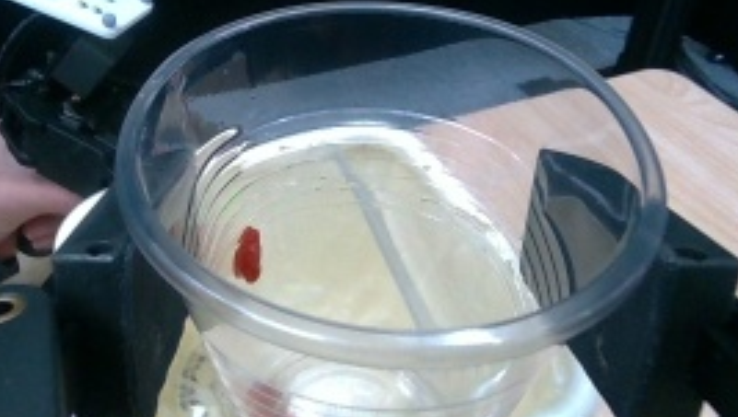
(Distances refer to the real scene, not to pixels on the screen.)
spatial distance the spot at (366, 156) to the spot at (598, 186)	6.4 centimeters
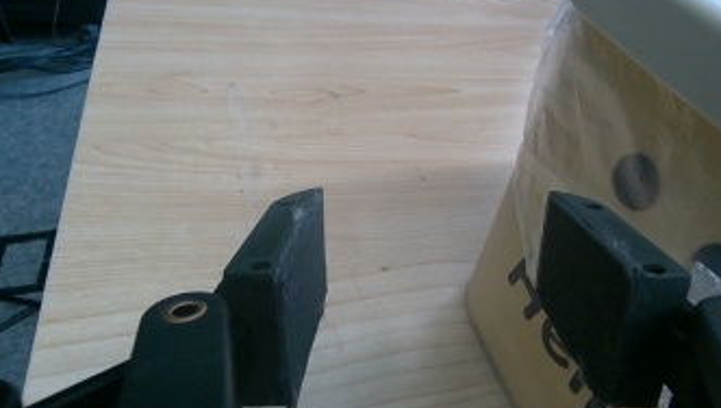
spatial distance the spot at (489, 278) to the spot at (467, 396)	4.5 centimeters
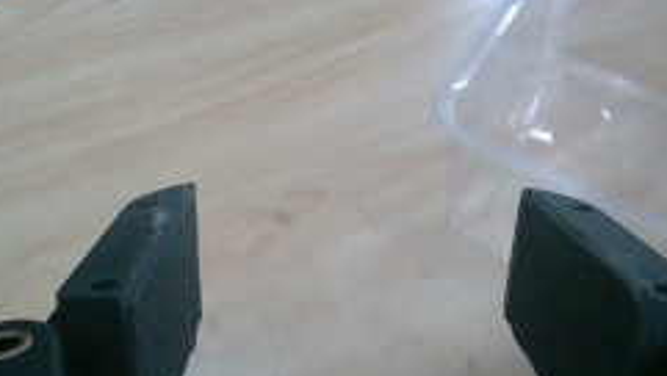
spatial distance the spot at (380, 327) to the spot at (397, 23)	17.8 centimeters
